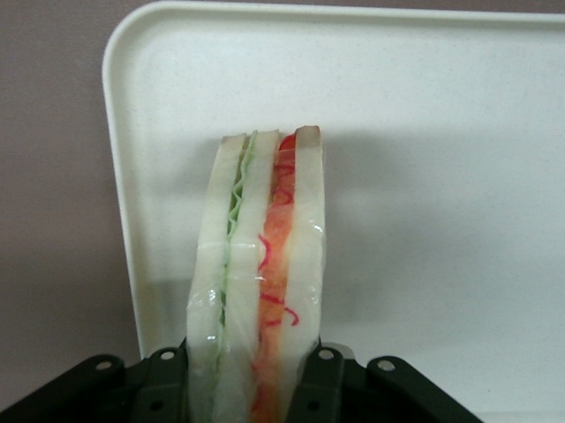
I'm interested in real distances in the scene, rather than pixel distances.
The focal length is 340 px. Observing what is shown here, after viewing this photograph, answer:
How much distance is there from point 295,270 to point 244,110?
0.282 ft

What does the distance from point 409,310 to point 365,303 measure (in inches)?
1.17

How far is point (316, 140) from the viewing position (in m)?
0.165

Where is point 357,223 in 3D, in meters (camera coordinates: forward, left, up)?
(0.194, -0.041, -0.004)

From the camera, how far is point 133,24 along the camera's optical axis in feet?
0.492

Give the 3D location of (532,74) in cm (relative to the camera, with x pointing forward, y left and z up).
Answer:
(17.4, -12.7, 7.3)

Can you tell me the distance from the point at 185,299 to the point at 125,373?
92 mm

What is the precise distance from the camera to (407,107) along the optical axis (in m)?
0.176

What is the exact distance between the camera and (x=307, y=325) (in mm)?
124

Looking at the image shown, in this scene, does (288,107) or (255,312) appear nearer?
(255,312)

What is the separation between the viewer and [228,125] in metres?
0.172

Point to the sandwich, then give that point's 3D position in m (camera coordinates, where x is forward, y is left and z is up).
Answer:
[260,273], at (0.133, 0.009, -0.022)

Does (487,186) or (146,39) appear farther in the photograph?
(487,186)

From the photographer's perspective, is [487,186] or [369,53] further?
[487,186]

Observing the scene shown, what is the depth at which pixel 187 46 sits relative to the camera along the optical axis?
0.524 feet

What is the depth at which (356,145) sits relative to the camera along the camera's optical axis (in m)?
0.180

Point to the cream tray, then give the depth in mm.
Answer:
(424, 176), 188 mm

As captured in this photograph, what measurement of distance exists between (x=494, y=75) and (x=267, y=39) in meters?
0.117

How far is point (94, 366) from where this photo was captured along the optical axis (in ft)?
0.349
